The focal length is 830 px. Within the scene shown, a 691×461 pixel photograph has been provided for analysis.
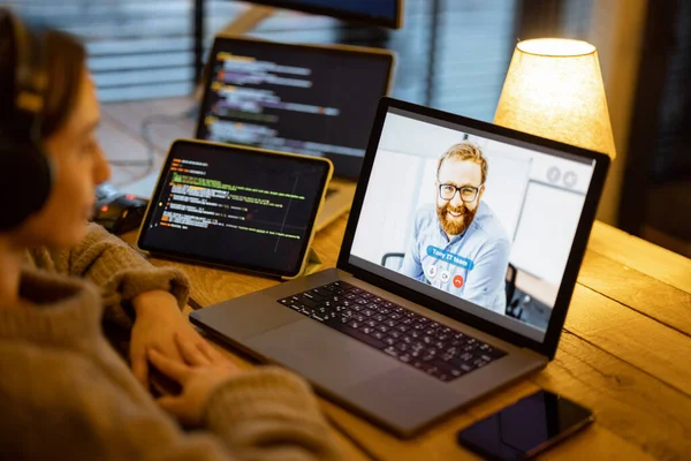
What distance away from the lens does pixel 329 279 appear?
1.15 meters

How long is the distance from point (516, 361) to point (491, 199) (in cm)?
20

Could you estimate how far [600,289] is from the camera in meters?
1.23

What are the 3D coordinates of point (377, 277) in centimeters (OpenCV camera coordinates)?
(4, 6, 112)

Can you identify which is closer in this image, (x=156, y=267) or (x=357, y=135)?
(x=156, y=267)

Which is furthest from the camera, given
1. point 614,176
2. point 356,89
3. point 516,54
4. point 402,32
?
point 402,32

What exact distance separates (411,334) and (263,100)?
0.73 m

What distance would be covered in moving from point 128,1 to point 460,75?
1.35 meters

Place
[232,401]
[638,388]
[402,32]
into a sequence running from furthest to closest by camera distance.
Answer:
1. [402,32]
2. [638,388]
3. [232,401]

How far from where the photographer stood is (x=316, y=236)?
1.37 metres

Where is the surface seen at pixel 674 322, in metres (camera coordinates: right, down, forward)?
(0.45, 0.12, 1.13)

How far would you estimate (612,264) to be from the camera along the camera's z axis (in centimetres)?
132

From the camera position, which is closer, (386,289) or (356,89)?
(386,289)

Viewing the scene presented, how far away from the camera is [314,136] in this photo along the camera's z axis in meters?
1.56

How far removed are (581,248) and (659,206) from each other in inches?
85.0

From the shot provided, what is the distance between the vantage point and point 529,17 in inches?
122

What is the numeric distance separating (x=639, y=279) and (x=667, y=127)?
1.76m

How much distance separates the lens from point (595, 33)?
2.52 meters

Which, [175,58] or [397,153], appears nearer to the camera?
[397,153]

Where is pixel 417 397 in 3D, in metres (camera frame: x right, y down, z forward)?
(0.08, 0.18, 0.89)

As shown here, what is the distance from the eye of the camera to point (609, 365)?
3.34 feet

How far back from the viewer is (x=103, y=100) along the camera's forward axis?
267 centimetres

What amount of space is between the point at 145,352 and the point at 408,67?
256cm
